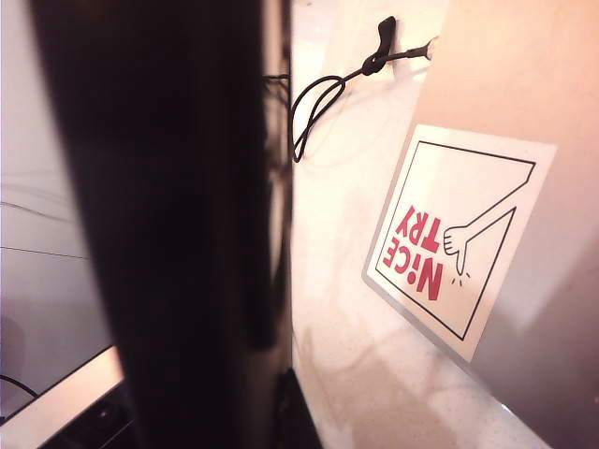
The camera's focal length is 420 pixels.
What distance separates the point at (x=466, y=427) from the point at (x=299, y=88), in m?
0.396 m
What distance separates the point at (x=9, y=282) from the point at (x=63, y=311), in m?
0.139 m
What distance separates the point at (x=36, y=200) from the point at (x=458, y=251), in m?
1.056 m
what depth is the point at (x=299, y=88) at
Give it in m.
0.493 m
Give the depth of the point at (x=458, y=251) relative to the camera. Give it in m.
0.191 m
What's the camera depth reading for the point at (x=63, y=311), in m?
1.071 m
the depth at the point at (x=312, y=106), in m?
0.442 m
